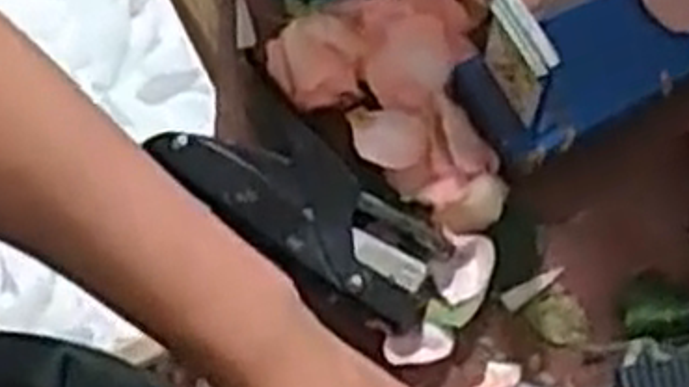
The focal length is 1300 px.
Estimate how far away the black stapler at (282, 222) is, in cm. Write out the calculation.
Edge pixels: (175, 131), (419, 327)
True size ~ 15.2 cm
Size in the image = sqrt((419 - 175)**2 + (327 - 131)**2) = 313 px
Depth = focal length * true size / size in the image = 1300 * 15.2 / 313 = 63.1 cm
